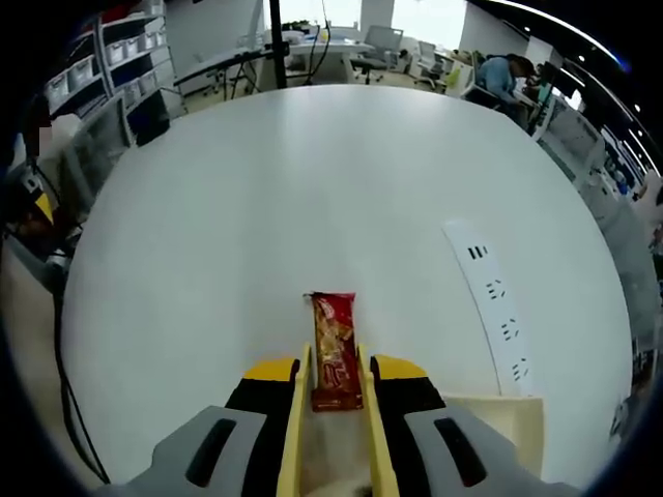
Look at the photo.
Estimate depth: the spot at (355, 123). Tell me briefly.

The distance between the lens and the spot at (355, 123) is 11.7 inches.

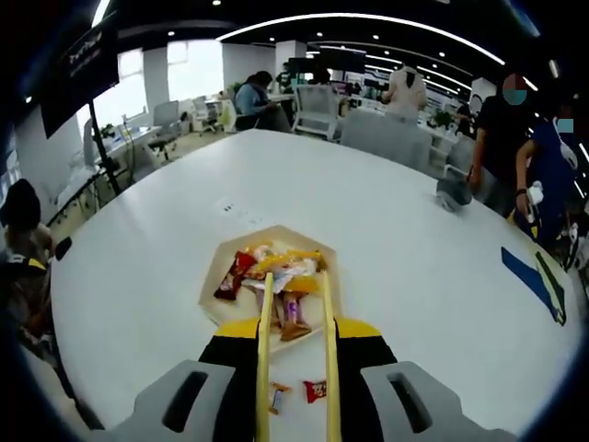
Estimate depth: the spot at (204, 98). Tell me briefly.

The distance between the lens and the spot at (204, 98) is 132.6 inches.

